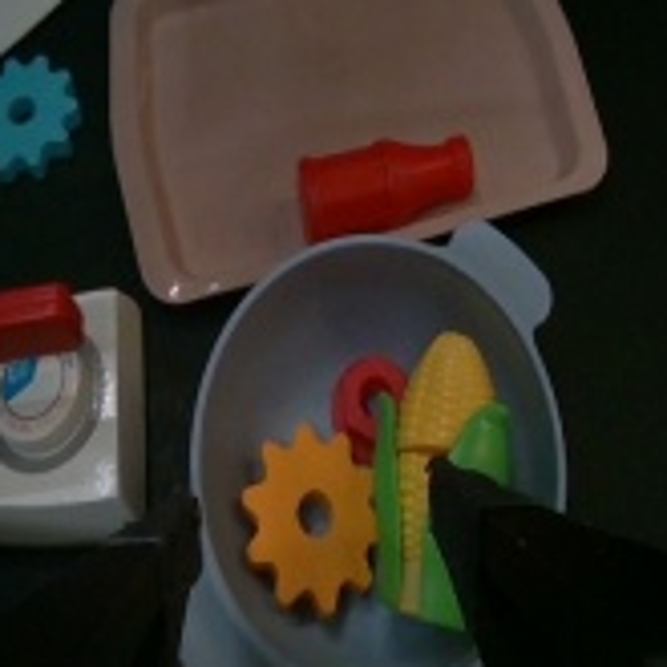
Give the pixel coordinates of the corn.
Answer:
[446, 394]

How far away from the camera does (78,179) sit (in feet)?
1.029

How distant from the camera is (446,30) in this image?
1.159 feet

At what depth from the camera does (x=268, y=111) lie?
0.331 meters

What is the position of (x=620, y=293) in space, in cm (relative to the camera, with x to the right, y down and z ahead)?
(13.2, -1.4, 30.0)

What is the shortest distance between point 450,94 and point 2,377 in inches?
9.31

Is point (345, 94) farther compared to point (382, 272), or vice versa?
point (345, 94)

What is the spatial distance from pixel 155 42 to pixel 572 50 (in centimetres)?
21.8

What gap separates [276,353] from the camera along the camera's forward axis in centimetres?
24.4

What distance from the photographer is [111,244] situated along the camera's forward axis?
0.301m

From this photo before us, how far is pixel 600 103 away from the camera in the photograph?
0.340 meters

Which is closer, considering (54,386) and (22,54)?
(54,386)

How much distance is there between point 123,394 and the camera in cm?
24.9

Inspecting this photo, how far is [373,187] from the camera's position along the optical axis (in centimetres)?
29.0

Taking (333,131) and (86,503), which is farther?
(333,131)

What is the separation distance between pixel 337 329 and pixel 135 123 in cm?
14.5

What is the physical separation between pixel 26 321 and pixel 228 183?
13.1 centimetres

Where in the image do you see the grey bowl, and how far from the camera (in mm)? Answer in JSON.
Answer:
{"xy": [293, 345], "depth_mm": 247}

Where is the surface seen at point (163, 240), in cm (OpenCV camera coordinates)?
(-7.9, -3.2, 29.7)
